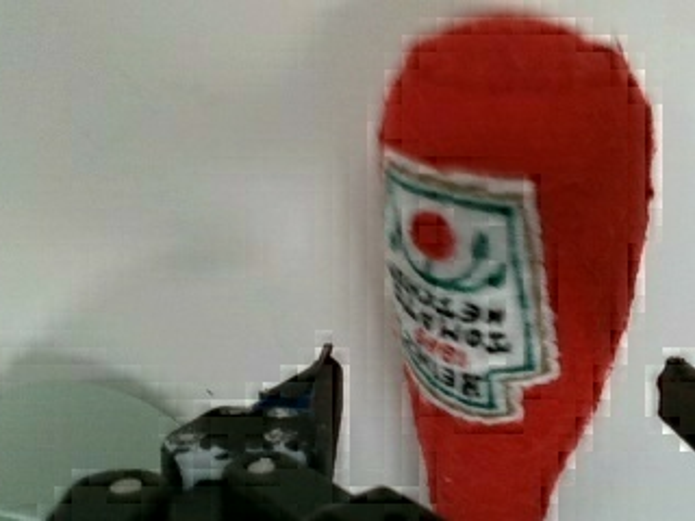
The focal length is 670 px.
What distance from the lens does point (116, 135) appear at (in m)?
0.218

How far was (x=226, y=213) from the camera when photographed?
22.4 cm

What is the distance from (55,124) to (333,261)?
0.100m

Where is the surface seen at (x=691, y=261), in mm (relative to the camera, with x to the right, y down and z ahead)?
(112, 0, 215)

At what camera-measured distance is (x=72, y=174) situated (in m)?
0.223

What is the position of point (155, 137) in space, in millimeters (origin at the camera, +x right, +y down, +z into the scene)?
(-62, -40, 218)

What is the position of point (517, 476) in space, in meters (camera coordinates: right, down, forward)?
(0.051, 0.065, 0.200)

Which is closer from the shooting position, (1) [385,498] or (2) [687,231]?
(1) [385,498]

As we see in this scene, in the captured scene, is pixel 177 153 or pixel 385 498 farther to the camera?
pixel 177 153

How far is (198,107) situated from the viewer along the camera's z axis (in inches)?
8.46

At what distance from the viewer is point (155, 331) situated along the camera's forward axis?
23.5cm

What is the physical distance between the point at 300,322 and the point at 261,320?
13 mm

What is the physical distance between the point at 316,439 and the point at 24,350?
0.164 metres

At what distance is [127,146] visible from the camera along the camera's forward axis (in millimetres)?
219

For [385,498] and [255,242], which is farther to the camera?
[255,242]

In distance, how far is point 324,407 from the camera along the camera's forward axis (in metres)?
0.130

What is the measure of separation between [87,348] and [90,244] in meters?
0.037

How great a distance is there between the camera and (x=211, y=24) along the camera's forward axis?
8.24 inches

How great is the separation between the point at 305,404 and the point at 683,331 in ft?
0.499

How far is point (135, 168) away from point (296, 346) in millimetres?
80

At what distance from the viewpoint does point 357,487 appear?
0.250 meters
